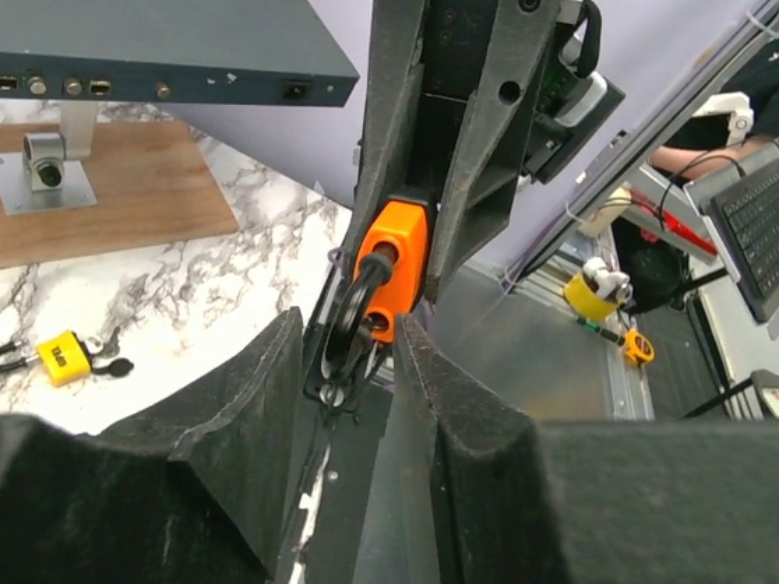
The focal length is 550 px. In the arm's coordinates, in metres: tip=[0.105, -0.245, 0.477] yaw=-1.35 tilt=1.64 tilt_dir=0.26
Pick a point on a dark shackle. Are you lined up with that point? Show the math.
Dark shackle: pixel (352, 313)
Where the gripper would land if lowered straight down: (347, 325)
Error right in the image ~ 0.002 m
Error up in the image ~ 0.004 m
Image right, in the arm's axes = (cos(yaw), sin(yaw)) = (cos(-1.35), sin(-1.35)) = (0.219, -0.976)
Image up, in the arm's axes = (-sin(yaw), cos(yaw)) = (0.976, 0.219)
Move = error right * image right + error up * image up = 0.002 * (0.219, -0.976) + 0.004 * (0.976, 0.219) = (0.004, -0.001) m
Goal = tip + move = (0.105, -0.245) + (0.004, -0.001) = (0.109, -0.246) m
Distance to move = sqrt(0.004**2 + (-0.001)**2) = 0.004 m
Lined up (within 0.02 m)? 0.004 < 0.02, so yes
